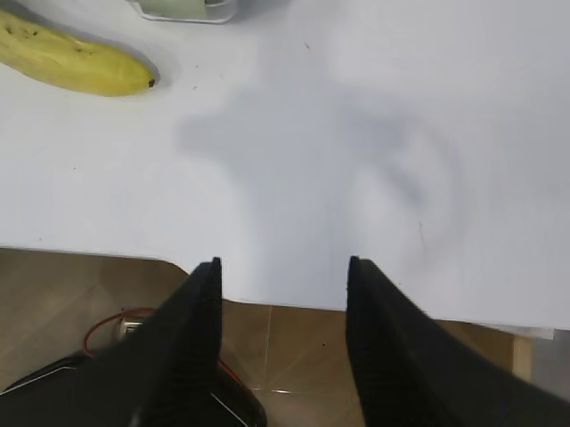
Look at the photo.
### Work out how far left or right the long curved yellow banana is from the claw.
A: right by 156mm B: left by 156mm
B

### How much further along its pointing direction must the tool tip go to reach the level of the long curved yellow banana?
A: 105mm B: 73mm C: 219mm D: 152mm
C

